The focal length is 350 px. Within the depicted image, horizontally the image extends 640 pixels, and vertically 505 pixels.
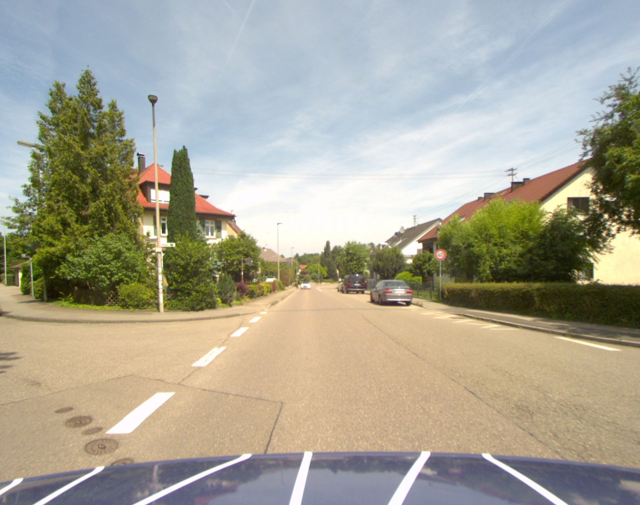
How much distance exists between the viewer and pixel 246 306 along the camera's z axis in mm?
18636

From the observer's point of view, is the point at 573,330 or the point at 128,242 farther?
the point at 128,242

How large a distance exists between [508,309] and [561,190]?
67.0 feet

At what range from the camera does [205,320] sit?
13111mm

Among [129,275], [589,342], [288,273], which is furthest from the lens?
[288,273]

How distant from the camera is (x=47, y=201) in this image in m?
16.1

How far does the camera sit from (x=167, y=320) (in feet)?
42.2

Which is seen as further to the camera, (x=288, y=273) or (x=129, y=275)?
(x=288, y=273)

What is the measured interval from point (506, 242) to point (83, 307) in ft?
82.6

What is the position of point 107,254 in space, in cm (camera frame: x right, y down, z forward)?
(-917, 12, 1467)

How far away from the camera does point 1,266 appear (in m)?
51.9

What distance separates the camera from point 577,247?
2086cm

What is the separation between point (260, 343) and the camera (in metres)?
8.76

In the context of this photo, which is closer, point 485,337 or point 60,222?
point 485,337

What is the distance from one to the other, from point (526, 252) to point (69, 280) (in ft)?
84.2

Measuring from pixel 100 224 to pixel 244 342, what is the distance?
40.2ft

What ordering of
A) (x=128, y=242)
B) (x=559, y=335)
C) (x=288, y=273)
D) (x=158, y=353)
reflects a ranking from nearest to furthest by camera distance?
(x=158, y=353)
(x=559, y=335)
(x=128, y=242)
(x=288, y=273)

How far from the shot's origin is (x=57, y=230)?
50.1 ft

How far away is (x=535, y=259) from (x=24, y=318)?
85.9ft

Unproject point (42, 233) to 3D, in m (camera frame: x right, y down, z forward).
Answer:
(-13.44, -0.87, 16.41)

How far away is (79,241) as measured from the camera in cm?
1521

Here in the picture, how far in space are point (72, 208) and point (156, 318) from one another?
292 inches

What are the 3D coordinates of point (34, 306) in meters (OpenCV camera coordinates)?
(-14.05, 2.66, 16.43)
